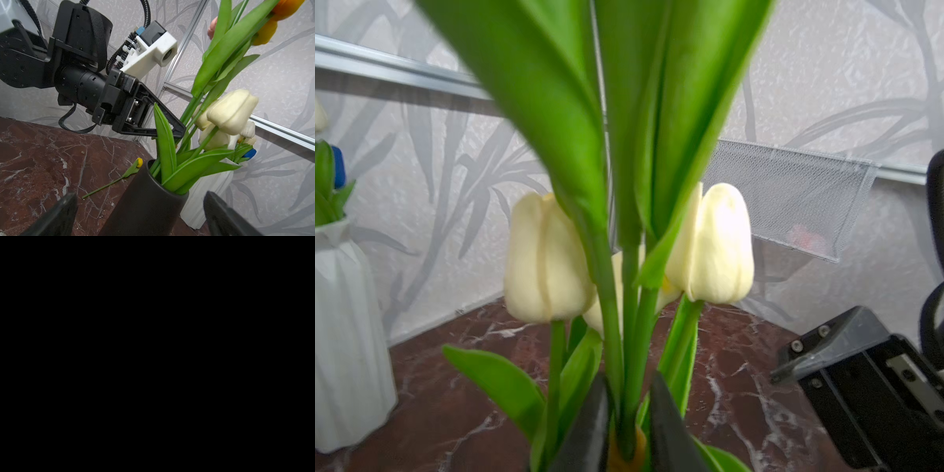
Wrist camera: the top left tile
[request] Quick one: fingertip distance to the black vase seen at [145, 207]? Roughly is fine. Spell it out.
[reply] Nine centimetres.
